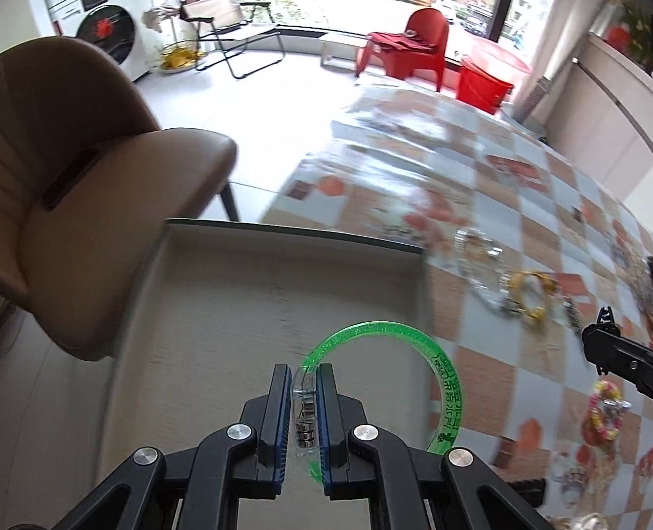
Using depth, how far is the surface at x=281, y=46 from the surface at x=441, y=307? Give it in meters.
2.115 meters
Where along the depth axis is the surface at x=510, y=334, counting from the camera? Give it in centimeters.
23.7 centimeters
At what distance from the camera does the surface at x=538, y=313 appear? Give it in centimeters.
24.5 centimeters
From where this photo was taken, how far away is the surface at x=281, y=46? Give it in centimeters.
166.0 centimeters
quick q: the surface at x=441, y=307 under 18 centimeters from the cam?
no
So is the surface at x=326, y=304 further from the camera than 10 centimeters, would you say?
yes
